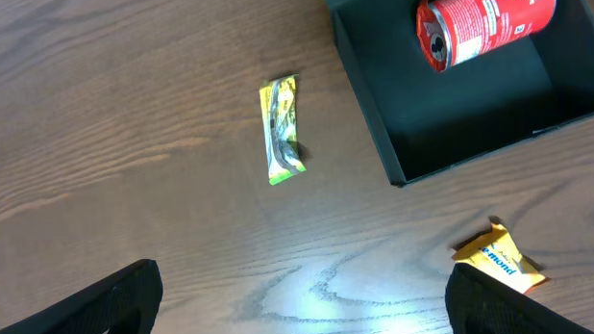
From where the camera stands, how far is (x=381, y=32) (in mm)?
360

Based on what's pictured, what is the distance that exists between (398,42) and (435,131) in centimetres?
11.0

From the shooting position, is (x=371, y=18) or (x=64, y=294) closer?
(x=371, y=18)

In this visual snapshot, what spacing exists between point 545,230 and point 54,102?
2.100ft

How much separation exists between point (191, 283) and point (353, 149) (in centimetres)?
26.2

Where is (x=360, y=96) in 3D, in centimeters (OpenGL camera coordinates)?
(6.9, 7.6, -33.7)

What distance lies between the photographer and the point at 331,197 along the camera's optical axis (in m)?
0.367

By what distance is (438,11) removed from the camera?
11.27 inches

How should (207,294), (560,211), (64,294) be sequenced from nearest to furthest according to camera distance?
(560,211) → (207,294) → (64,294)

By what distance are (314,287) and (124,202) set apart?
27.3 cm

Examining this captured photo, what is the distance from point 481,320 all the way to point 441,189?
292 mm

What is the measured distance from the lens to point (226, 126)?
0.394 metres

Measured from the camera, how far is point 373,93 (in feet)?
1.179

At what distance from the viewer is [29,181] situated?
1.464 ft

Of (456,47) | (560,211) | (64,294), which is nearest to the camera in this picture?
(456,47)

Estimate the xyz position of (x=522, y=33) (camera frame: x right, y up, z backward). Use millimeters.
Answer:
(215, 127, -292)

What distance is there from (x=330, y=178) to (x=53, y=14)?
0.460 m

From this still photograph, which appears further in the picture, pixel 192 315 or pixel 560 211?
pixel 192 315

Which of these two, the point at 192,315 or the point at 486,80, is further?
the point at 192,315

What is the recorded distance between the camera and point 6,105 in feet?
1.504

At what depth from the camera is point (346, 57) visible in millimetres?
329

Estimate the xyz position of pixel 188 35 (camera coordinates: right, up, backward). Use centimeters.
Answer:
(-14.1, 17.2, -40.9)

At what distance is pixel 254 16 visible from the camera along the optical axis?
393mm
